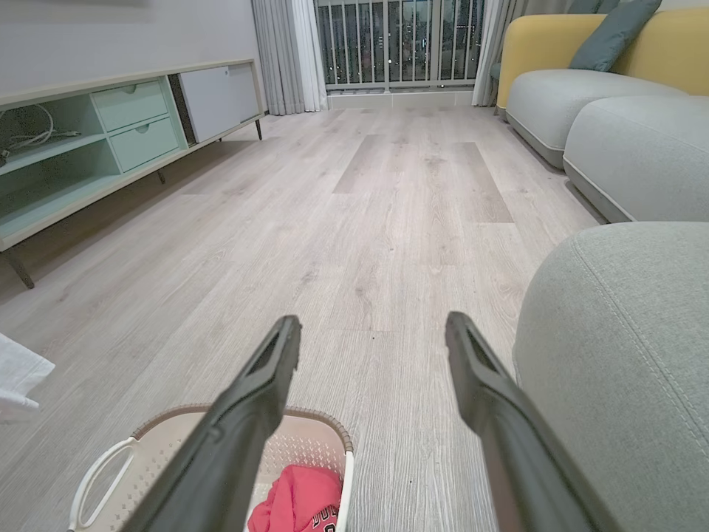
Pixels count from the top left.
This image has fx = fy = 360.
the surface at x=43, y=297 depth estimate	1136 mm
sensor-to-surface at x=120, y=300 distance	1078 mm
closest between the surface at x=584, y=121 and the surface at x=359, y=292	the surface at x=359, y=292
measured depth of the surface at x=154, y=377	802 mm
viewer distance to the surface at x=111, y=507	443 mm
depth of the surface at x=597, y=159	1233 mm
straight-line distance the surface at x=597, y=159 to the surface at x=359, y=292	965 mm
